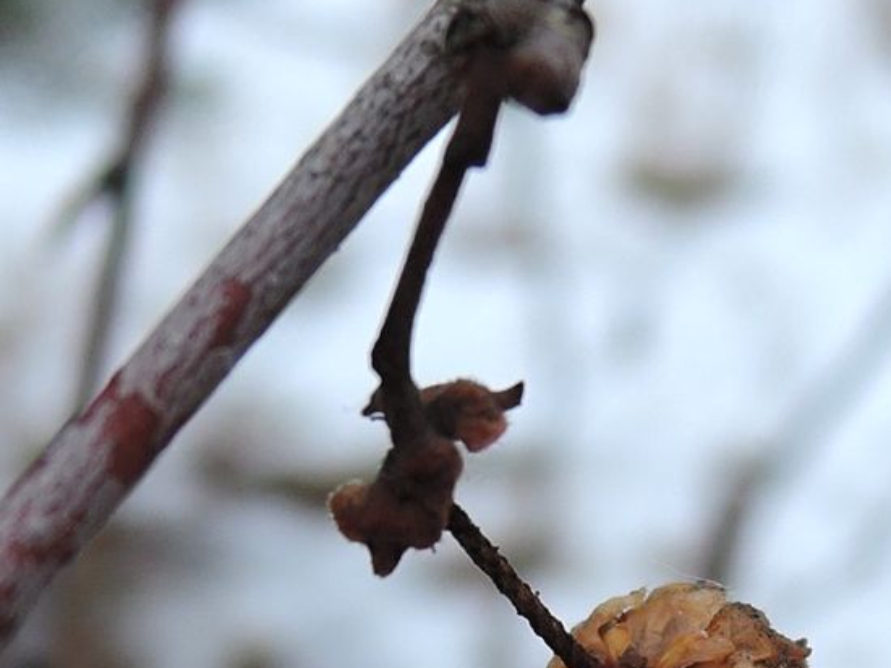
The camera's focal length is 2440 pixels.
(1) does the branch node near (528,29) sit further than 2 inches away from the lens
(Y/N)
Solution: Y
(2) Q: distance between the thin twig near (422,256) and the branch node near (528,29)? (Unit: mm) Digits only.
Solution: 8
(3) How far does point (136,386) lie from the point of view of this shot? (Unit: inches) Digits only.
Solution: 3.3
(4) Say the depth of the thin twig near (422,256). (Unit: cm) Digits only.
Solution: 8.2
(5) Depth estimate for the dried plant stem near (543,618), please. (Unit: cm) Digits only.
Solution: 9.6
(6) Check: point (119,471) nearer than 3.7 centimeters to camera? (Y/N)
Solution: N
